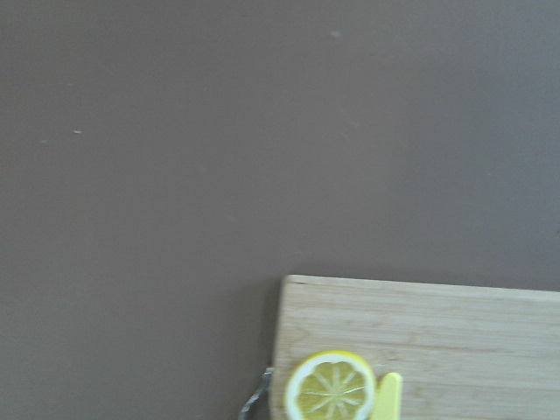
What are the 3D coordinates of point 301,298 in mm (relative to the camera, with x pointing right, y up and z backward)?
(14, -56, -263)

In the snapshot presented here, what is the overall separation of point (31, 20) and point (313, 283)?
243 mm

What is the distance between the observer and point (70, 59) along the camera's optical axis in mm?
256

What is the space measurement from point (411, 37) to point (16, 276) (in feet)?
0.996

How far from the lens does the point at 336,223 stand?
0.275m

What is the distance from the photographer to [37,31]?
254 millimetres

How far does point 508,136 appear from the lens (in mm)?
275

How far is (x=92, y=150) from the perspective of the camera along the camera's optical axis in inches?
10.33

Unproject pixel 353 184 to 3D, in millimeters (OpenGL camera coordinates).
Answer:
(49, 19, -273)

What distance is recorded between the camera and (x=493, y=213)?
279 millimetres

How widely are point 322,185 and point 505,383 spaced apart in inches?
7.16

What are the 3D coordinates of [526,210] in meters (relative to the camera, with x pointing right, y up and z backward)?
(0.169, 0.001, -0.280)

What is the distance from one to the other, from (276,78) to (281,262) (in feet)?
0.397

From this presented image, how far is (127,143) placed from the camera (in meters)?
0.263

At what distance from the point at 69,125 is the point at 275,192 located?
138mm

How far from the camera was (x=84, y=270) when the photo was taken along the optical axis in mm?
270

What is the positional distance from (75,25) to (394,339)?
0.286 m

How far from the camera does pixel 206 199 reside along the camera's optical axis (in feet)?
0.882
